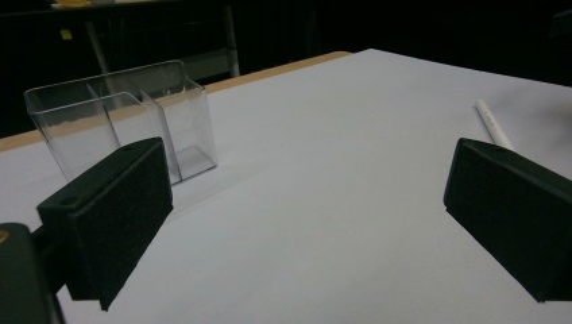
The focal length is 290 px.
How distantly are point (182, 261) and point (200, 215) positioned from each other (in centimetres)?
4.9

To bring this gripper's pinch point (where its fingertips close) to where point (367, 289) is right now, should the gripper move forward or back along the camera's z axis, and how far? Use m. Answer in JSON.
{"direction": "forward", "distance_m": 0.084}

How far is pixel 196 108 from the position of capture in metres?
0.270

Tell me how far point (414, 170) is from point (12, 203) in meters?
0.403

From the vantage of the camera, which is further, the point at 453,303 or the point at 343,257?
the point at 343,257

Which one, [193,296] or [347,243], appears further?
[347,243]

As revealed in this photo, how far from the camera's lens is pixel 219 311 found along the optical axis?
187mm

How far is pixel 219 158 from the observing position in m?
0.338

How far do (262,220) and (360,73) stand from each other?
0.429 meters

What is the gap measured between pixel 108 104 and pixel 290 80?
1.244 feet

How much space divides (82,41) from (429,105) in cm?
164.2

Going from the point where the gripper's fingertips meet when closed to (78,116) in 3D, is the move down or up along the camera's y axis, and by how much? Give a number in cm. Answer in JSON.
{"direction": "up", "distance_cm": 3.6}

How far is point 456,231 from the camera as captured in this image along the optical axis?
23.4cm

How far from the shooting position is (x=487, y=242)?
0.079 meters

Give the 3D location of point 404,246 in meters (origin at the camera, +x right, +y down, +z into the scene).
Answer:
(0.090, 0.064, 0.224)

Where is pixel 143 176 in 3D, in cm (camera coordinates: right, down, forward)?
(-3.7, 0.4, 7.7)

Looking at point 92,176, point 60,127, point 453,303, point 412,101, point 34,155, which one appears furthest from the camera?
point 412,101

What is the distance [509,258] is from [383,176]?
9.06 inches

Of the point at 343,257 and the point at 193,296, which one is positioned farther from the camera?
the point at 343,257

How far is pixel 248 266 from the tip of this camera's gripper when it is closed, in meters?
0.133

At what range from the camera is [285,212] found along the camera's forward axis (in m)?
0.260

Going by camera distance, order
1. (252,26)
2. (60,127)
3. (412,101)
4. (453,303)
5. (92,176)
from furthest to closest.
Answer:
(252,26)
(412,101)
(60,127)
(453,303)
(92,176)

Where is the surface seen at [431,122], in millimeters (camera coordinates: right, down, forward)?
(195, -54, 393)

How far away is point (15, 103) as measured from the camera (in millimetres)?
1430

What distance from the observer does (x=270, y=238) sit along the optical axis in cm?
23.7

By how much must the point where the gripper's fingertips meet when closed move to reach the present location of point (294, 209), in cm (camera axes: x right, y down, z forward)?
(-0.2, 4.1, 15.1)

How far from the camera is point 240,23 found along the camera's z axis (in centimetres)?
202.9
